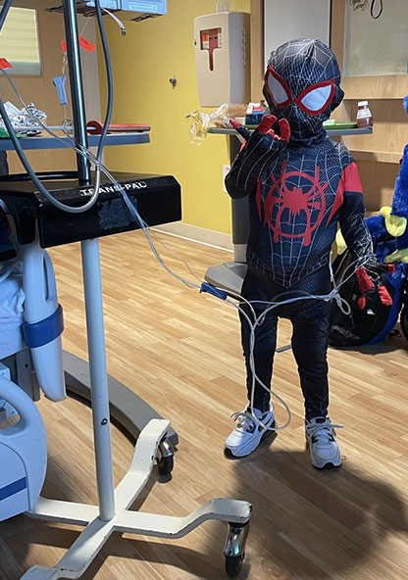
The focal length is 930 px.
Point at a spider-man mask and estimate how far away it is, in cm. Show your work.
Pixel: (303, 87)
Edges: (300, 38), (306, 143)
Apparent size = sqrt((306 - 300)^2 + (143 - 38)^2) = 105 px
True size: about 21.6 cm
Depth = focal length * true size / apparent size = 930 * 21.6 / 105 = 191.3 cm
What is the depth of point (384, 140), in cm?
304.7
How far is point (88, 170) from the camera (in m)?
1.67
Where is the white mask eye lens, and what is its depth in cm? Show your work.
Pixel: (278, 90)
Edges: (268, 71), (285, 104)
Apparent size = sqrt((285 - 268)^2 + (104 - 71)^2) = 37 px
True size: about 7.8 cm
Depth = focal length * true size / apparent size = 930 * 7.8 / 37 = 196.1 cm
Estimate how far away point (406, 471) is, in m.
2.07
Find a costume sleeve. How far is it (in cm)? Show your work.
Pixel: (354, 216)
Edges: (347, 166), (360, 257)
Apparent size = sqrt((360 - 347)^2 + (257 - 166)^2) = 92 px
True size: about 19.6 cm
Depth = focal length * true size / apparent size = 930 * 19.6 / 92 = 198.1 cm
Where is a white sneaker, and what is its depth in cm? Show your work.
Pixel: (323, 443)
Edges: (316, 417), (329, 467)
Apparent size = sqrt((329 - 316)^2 + (467 - 417)^2) = 52 px
True size: about 11.6 cm
Depth = focal length * true size / apparent size = 930 * 11.6 / 52 = 207.5 cm
